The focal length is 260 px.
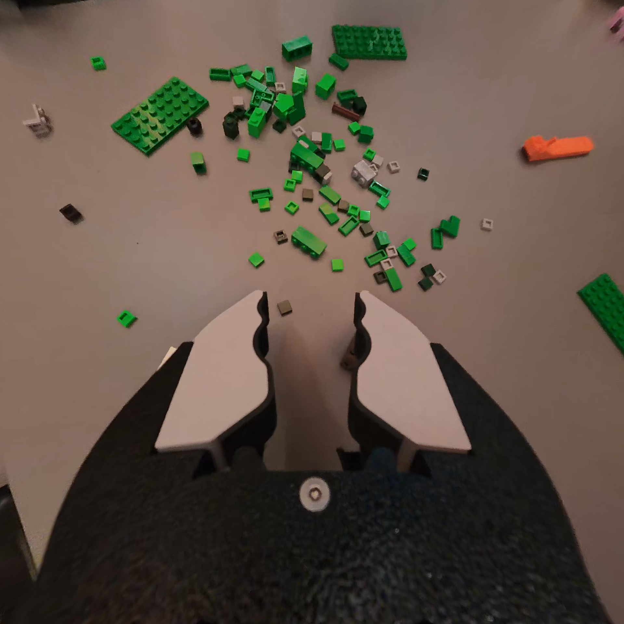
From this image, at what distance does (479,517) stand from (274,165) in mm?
220

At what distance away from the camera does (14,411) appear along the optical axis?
14.5cm

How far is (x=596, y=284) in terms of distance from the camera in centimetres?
21.1

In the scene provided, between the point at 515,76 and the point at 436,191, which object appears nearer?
the point at 436,191

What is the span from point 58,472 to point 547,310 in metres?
0.34

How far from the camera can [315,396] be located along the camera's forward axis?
0.552 feet

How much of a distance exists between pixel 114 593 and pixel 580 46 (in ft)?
1.65

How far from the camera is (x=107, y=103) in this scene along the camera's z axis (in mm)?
191

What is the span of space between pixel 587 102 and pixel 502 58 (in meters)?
0.10

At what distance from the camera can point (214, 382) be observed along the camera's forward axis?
0.252 feet

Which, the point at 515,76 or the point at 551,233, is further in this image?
the point at 515,76

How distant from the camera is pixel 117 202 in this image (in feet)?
0.58

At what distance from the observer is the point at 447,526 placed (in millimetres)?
46

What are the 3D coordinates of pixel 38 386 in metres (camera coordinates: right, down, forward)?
(-0.156, 0.043, 0.149)

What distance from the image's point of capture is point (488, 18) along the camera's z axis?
265mm

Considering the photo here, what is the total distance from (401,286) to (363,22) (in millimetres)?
254

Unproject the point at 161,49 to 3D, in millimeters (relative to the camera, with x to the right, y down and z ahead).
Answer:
(-119, -208, 207)

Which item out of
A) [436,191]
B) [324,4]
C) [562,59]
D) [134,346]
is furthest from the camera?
[562,59]

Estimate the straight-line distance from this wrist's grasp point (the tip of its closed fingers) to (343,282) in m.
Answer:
0.05

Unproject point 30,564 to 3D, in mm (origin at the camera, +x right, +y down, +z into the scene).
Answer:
(-151, 135, 140)

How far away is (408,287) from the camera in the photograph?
0.19m

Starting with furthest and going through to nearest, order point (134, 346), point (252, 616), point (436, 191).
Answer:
point (436, 191) > point (134, 346) > point (252, 616)

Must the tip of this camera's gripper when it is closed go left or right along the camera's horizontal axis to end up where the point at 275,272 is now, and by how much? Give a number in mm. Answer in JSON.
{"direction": "left", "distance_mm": 25}

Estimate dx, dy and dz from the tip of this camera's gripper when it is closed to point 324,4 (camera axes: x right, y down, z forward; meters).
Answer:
(0.012, -0.273, 0.096)

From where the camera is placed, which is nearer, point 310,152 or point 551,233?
point 310,152

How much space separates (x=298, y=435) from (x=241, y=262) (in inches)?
4.69

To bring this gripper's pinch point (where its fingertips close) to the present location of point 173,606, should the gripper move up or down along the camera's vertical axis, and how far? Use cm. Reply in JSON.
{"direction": "down", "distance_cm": 5.1}
